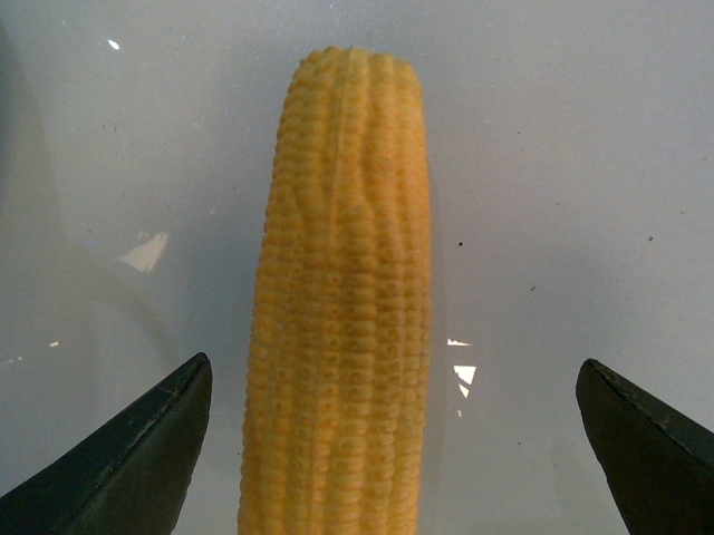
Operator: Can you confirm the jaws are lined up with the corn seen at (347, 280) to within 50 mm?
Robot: yes
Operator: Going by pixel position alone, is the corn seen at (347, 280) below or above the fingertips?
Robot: above
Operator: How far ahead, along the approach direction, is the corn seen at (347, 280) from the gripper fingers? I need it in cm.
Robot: about 1.4 cm
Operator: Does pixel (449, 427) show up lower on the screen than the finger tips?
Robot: yes
